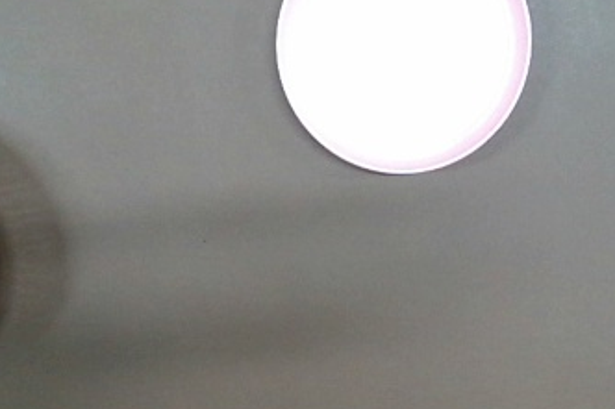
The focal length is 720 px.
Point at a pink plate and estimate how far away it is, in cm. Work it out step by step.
Position in the image: (404, 21)
Edges: (276, 42), (530, 42)
Size in the image = 530 - 276 = 254 px
True size ≈ 19.7 cm
Depth = focal length * true size / size in the image = 720 * 19.7 / 254 = 55.8 cm
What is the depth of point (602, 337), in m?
0.622
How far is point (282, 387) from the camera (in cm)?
65.0
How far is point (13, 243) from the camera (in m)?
0.633
